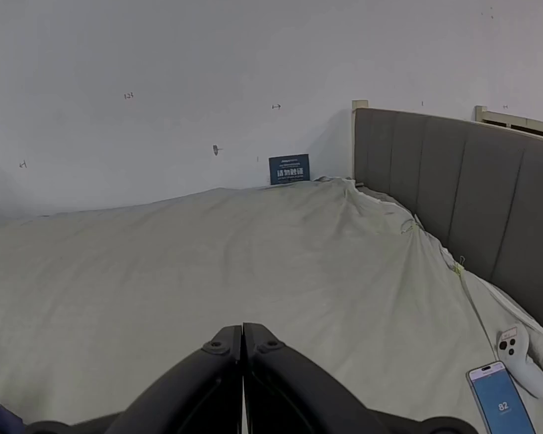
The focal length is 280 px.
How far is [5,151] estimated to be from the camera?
0.960 meters

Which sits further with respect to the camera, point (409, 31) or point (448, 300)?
point (409, 31)

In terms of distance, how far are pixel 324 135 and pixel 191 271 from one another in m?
0.868

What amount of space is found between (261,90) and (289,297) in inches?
34.86

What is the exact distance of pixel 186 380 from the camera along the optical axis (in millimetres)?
67

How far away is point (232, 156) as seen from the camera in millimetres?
1181

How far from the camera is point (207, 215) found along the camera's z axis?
3.048 feet

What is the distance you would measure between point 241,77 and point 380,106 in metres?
0.649

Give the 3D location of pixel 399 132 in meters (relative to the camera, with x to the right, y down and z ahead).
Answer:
(0.391, -0.249, 0.778)

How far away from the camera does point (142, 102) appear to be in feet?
3.372

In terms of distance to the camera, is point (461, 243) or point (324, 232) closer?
point (461, 243)

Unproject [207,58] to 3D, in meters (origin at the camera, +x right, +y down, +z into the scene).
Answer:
(-0.252, -0.642, 1.007)

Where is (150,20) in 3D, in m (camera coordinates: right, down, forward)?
(-0.481, -0.805, 0.897)

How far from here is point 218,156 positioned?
1.171 meters

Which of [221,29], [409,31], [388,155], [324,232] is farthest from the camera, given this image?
[409,31]

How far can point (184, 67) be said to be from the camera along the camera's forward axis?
100.5 cm

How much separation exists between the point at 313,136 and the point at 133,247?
0.864 metres

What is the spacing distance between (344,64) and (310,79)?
176 mm

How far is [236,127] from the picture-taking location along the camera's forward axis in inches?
44.78

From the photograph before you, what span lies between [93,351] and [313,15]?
134.9cm

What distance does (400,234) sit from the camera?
2.223 ft

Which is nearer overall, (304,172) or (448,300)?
(448,300)

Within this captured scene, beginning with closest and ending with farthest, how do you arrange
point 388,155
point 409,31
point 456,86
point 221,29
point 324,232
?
point 324,232 < point 388,155 < point 221,29 < point 409,31 < point 456,86
